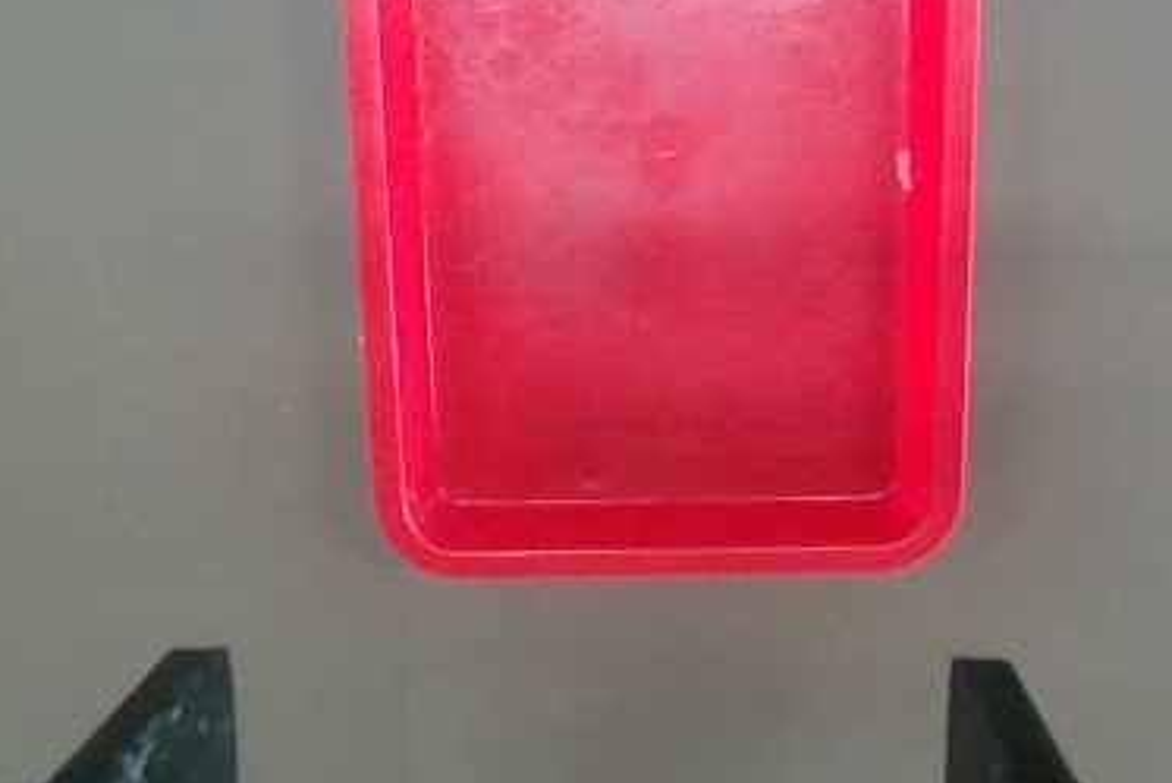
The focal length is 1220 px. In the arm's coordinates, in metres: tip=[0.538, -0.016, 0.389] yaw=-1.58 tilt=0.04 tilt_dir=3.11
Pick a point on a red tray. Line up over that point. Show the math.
Red tray: at (658, 190)
Spot straight below the gripper: (651, 240)
Gap right in the image ≈ 0.004 m
Gap up in the image ≈ 0.023 m
Image right, in the arm's axes = (cos(yaw), sin(yaw)) = (cos(-1.58), sin(-1.58)) = (-0.009, -1.000)
Image up, in the arm's axes = (-sin(yaw), cos(yaw)) = (1.000, -0.009)
Move = gap right × image right + gap up × image up = 0.004 × (-0.009, -1.000) + 0.023 × (1.000, -0.009) = (0.023, -0.004) m
Goal = tip + move = (0.538, -0.016) + (0.023, -0.004) = (0.561, -0.020) m
Length of the move = √(0.023² + (-0.004)²) = 0.023 m
Already lined up (within 0.02 m)? 0.023 ≥ 0.02, so no
